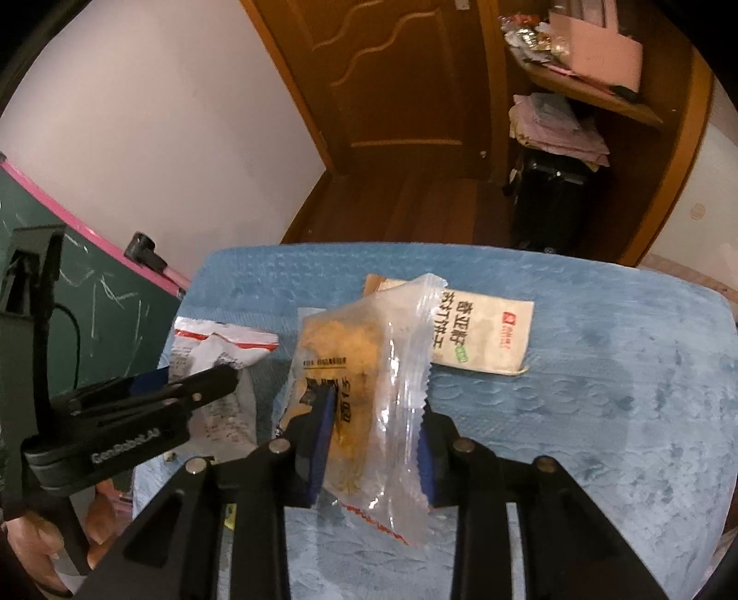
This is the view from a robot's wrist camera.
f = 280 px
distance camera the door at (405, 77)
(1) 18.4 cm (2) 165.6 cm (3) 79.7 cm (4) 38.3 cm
3
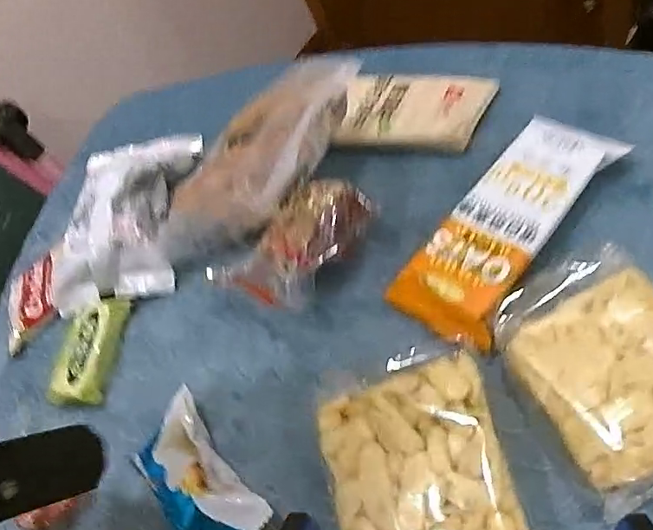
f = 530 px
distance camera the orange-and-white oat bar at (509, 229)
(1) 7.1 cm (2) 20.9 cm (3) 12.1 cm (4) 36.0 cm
2
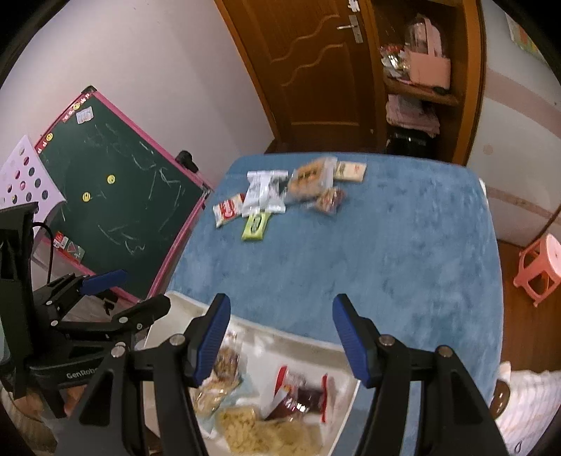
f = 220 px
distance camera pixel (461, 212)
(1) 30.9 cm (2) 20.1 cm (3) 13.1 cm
1
